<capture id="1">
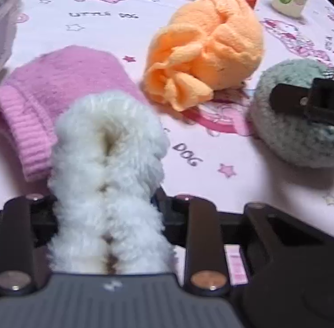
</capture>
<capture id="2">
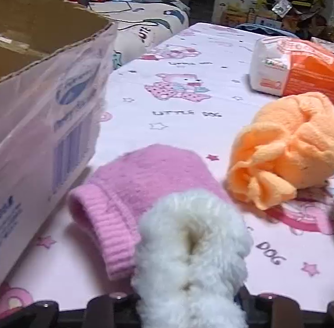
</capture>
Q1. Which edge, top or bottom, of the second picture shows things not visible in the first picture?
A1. top

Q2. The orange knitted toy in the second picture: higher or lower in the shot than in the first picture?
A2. lower

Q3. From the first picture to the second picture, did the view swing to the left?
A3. yes

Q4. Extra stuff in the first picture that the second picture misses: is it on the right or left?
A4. right

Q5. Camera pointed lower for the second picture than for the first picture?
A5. no

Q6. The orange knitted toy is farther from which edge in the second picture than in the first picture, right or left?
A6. left

